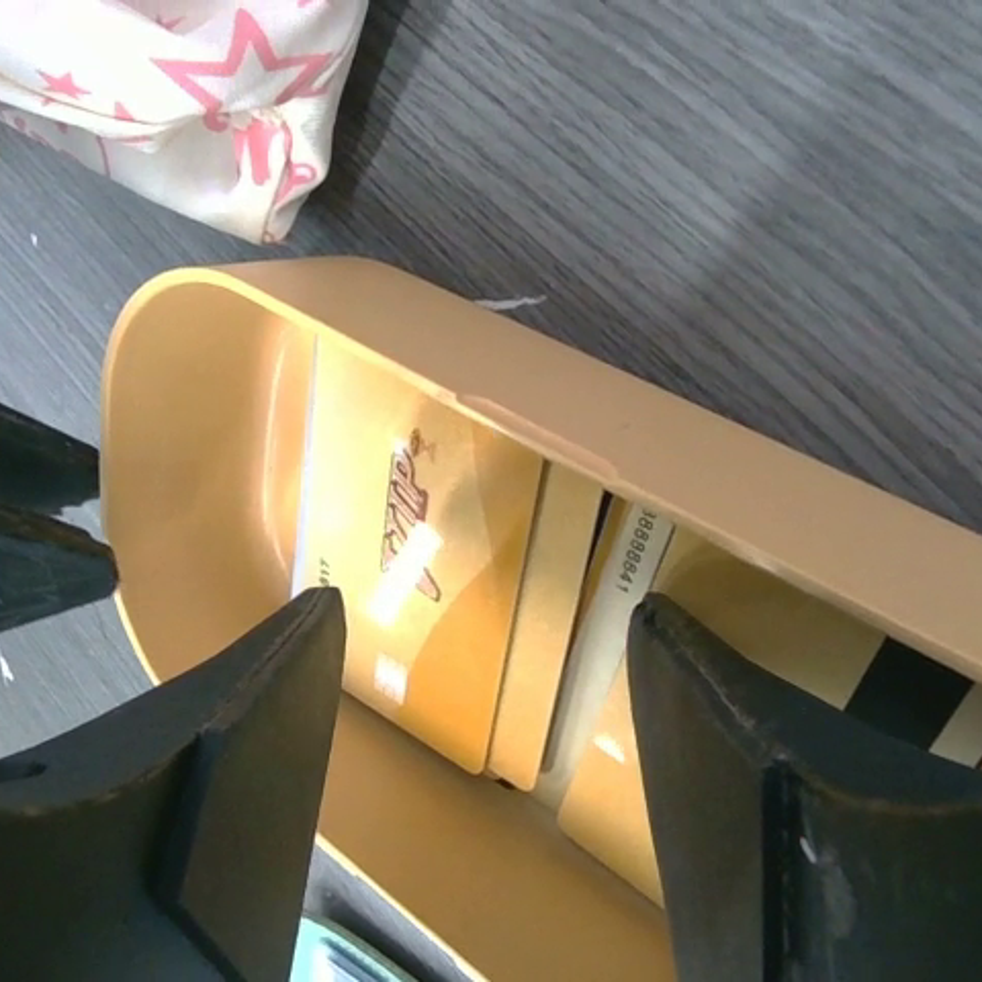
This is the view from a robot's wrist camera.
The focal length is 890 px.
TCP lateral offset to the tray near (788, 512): Right 0.04 m
